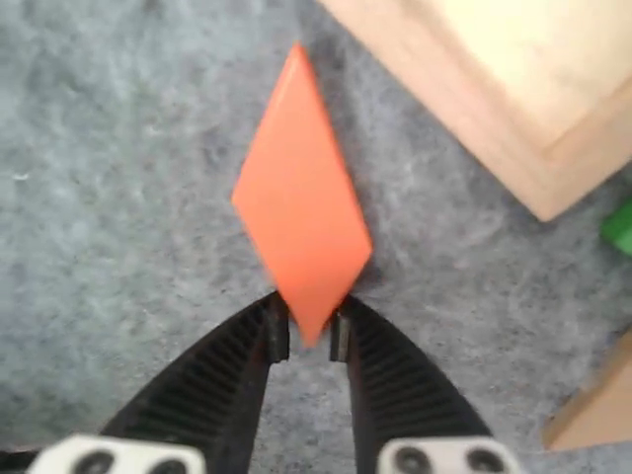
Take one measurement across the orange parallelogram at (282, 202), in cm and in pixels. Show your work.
Real size: about 2.6 cm
Edge pixels: (241, 217), (350, 179)
Size in the image = sqrt((350 - 241)^2 + (217 - 179)^2) = 115 px
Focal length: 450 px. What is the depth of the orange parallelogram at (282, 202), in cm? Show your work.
Distance from the camera = focal length * real size / size in the image = 450 * 2.6 / 115 = 10.2 cm
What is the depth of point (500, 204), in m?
0.10
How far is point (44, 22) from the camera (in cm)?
8.9
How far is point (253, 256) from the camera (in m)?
0.11
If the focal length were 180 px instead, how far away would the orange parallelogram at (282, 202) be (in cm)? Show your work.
Distance from the camera = focal length * real size / size in the image = 180 * 2.6 / 115 = 4.1 cm
